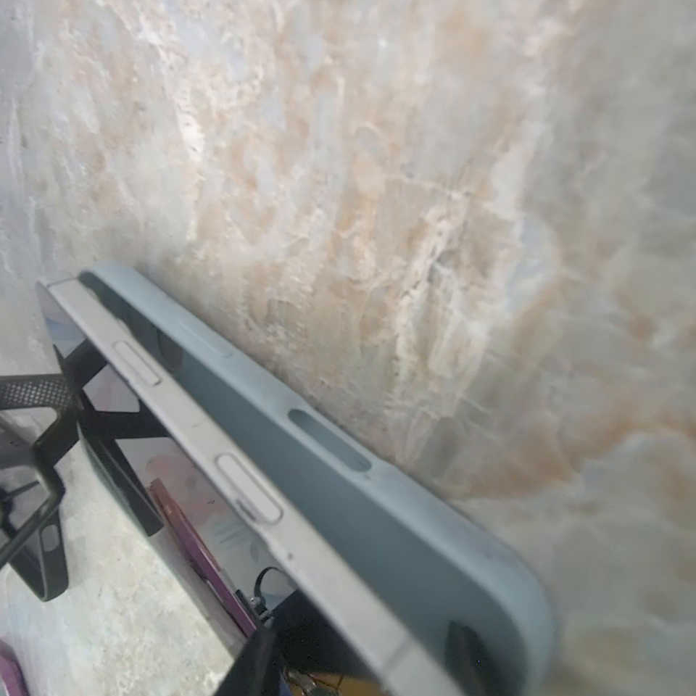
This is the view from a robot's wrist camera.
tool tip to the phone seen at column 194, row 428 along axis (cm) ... 2.1
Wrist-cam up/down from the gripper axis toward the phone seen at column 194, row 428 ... up
